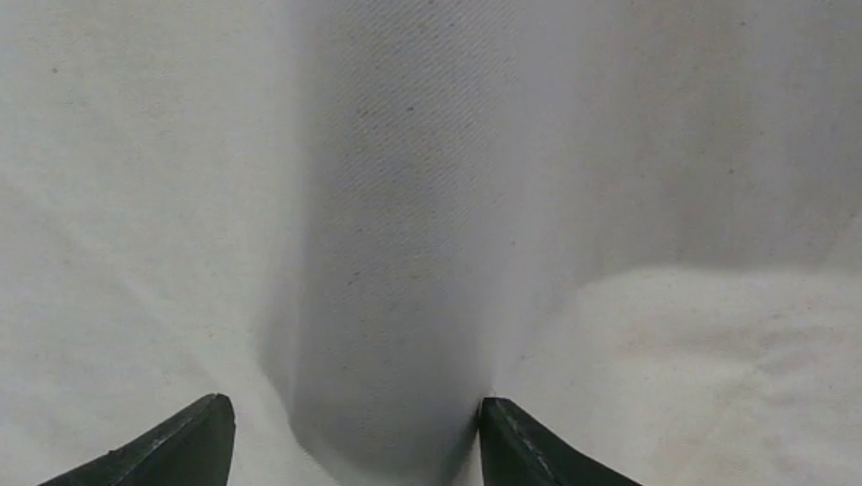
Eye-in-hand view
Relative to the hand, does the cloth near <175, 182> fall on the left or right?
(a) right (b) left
b
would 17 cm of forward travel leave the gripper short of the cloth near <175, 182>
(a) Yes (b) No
b
